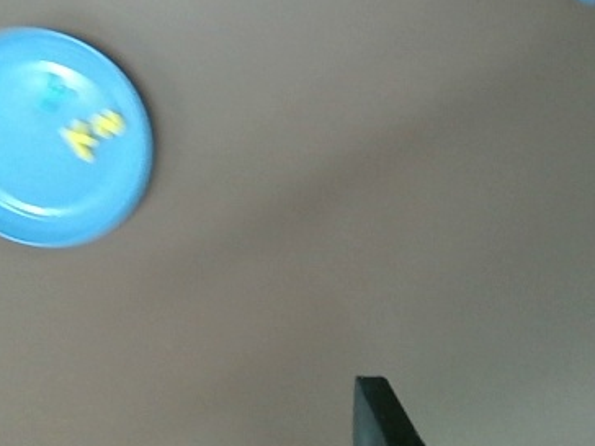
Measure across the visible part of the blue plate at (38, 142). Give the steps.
Real span ≈ 19.7 cm
Edges: (38, 30), (38, 245)
Span in the image = 245 - 30 = 215 px
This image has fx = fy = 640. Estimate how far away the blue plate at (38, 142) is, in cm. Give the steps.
Depth = focal length × real span / span in the image = 640 × 19.7 / 215 = 58.6 cm
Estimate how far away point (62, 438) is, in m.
0.656
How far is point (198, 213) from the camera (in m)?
0.586
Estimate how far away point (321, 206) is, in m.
0.574
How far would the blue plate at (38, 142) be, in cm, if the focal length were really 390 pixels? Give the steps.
Depth = focal length × real span / span in the image = 390 × 19.7 / 215 = 35.7 cm
